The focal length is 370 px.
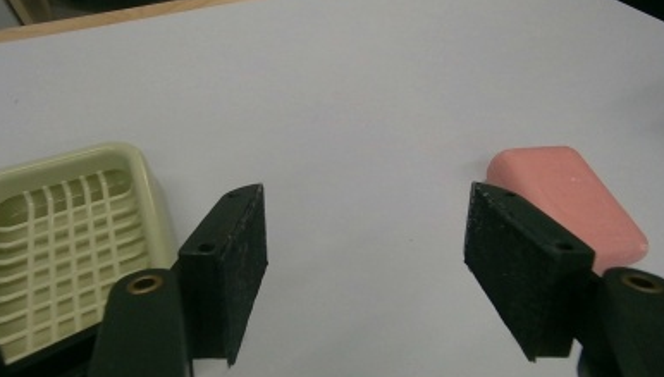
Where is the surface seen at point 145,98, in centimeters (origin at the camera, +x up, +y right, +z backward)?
(6.6, -13.8, -27.3)

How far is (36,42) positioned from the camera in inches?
12.29

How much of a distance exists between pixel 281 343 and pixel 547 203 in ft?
0.499

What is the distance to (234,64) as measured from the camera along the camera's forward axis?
0.307 meters

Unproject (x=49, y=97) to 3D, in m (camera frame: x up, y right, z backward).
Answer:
(0.067, -0.207, -0.269)

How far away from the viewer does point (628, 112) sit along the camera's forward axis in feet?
0.972

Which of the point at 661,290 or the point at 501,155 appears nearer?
the point at 661,290

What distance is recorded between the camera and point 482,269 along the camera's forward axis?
0.092m

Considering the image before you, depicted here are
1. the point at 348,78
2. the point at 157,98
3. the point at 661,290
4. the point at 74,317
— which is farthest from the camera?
the point at 348,78

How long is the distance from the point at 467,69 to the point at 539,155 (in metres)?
0.132

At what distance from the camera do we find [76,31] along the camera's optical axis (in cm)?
32.6

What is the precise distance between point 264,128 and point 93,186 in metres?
0.109

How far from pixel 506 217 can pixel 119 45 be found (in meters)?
0.345

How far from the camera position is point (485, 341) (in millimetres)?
175

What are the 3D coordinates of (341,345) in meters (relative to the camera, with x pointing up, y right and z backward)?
(-0.072, 0.004, -0.170)

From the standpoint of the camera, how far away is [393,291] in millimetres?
189

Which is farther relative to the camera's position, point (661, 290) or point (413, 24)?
point (413, 24)

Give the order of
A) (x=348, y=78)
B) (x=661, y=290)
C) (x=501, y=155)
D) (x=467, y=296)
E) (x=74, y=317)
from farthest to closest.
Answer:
(x=348, y=78)
(x=501, y=155)
(x=467, y=296)
(x=74, y=317)
(x=661, y=290)

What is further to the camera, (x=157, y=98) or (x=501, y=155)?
(x=157, y=98)

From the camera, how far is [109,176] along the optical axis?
20.2cm

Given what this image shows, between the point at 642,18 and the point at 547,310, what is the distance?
495mm

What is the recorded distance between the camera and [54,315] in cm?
15.5

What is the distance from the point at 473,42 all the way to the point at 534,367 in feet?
0.949
